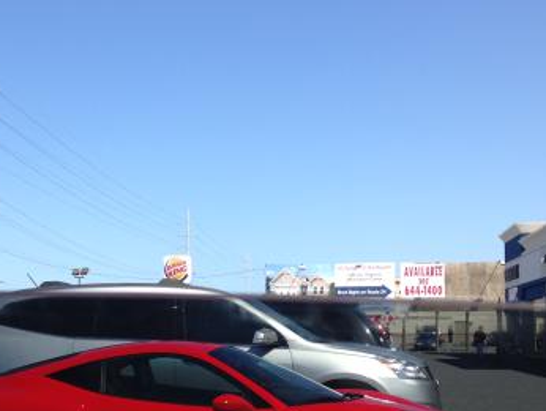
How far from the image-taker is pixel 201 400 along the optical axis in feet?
19.7

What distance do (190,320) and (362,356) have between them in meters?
1.67

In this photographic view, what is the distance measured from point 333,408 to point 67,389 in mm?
1745

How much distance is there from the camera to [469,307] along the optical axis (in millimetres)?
6152

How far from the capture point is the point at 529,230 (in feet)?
185

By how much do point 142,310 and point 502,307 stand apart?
13.6ft

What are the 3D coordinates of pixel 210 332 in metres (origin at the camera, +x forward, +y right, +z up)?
(8.96, -0.59, -1.20)

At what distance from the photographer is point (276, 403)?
5918 mm

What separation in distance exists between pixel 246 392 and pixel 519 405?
37.1ft

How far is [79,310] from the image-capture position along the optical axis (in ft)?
29.6

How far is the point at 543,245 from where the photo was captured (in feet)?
160

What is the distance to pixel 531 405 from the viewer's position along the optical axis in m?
16.3

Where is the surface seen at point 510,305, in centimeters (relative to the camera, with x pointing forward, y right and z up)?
(573, 141, -60)

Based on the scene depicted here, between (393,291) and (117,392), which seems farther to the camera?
(393,291)

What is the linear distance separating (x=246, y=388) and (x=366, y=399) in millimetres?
869

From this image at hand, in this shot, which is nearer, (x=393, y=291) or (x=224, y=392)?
(x=224, y=392)

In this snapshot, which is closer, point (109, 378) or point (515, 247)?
point (109, 378)

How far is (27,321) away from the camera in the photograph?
8.87 metres

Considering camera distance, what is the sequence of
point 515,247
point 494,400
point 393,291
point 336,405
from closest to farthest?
point 336,405
point 494,400
point 515,247
point 393,291

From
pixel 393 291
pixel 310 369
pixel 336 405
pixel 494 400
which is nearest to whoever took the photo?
pixel 336 405

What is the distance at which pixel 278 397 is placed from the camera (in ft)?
19.8

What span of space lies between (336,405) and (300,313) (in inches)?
160

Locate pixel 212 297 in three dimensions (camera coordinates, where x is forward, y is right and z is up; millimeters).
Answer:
(9062, -580, -881)
